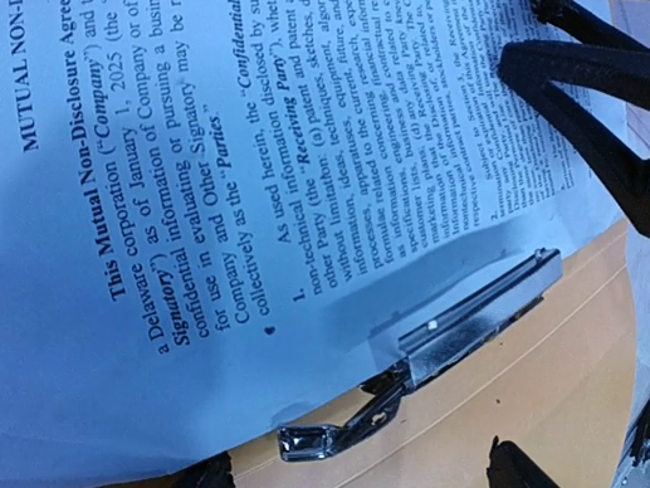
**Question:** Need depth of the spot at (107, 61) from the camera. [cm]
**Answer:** The camera is 6.9 cm from the spot at (107, 61).

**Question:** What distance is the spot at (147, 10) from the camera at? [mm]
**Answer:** Approximately 71 mm.

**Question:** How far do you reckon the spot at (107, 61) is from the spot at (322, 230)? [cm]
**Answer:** I'd say 5.7 cm.

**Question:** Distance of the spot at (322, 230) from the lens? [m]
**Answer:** 0.097 m, roughly.

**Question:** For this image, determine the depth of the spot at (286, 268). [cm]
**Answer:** Roughly 9.3 cm from the viewpoint.

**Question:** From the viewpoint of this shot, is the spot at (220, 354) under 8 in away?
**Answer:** Yes.

